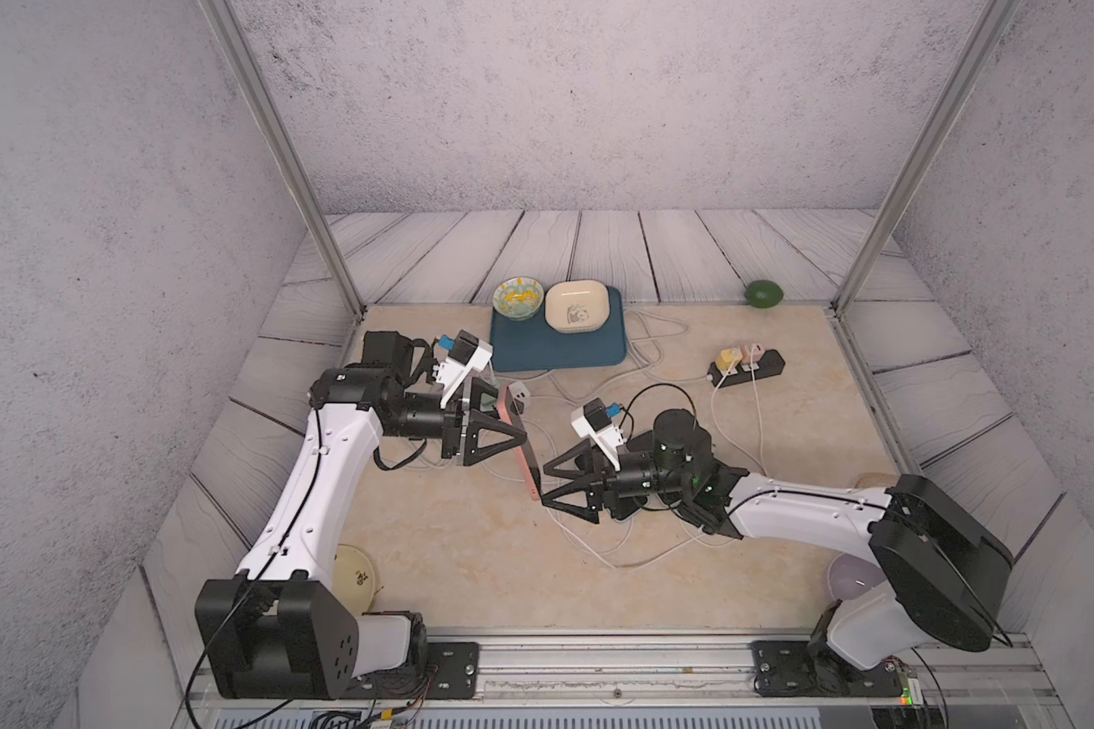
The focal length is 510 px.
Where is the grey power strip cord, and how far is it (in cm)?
(682, 328), 118.7 cm
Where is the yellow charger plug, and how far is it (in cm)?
(727, 360), 104.8 cm
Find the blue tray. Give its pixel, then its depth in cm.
(532, 343), 114.1 cm
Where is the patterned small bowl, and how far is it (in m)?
(516, 298), 1.210 m
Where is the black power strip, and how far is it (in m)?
(771, 362), 1.090 m
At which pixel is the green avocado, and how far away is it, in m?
(759, 294), 1.210 m
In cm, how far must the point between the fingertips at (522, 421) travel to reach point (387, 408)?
17.6
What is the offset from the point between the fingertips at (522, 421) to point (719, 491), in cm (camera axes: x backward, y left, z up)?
3.3, -24.7, -8.2
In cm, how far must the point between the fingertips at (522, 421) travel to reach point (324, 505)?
26.9
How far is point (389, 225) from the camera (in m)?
1.107
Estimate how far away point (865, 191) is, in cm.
104.4
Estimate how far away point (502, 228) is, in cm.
111.0
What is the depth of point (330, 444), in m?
0.495
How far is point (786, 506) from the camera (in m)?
0.557
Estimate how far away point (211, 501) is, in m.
0.773
